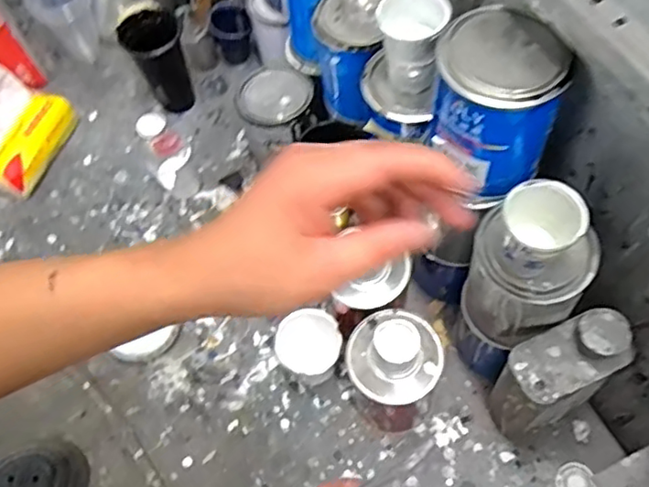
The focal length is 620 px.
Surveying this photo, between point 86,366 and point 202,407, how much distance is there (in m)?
0.166

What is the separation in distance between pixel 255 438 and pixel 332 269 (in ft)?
1.654

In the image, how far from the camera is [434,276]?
30.25 inches

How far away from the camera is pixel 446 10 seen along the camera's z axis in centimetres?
56.0

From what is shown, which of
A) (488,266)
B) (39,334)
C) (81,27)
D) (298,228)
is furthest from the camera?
(81,27)

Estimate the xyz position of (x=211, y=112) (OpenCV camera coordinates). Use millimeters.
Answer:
(-179, -210, 997)

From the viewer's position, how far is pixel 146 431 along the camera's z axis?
0.762 metres

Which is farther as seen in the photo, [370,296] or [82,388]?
[82,388]

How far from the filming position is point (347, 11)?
68.6cm

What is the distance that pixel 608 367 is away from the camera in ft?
1.834

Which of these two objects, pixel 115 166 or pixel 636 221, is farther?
pixel 115 166

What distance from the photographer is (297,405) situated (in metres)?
0.754

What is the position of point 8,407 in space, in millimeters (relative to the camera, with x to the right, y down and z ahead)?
(-392, 205, 793)

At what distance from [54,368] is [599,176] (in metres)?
0.446

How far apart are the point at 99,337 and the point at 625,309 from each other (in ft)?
1.512

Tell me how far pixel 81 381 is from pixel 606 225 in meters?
0.647

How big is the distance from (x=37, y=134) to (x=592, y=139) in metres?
0.789

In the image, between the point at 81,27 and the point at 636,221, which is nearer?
the point at 636,221

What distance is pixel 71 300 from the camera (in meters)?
0.316

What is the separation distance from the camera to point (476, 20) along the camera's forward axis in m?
0.490

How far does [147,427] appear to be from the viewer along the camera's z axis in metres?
0.764

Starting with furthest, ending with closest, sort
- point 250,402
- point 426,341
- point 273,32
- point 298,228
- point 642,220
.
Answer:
point 273,32 → point 250,402 → point 426,341 → point 642,220 → point 298,228

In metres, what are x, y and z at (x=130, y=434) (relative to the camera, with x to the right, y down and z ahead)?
(-0.234, 0.231, 0.762)
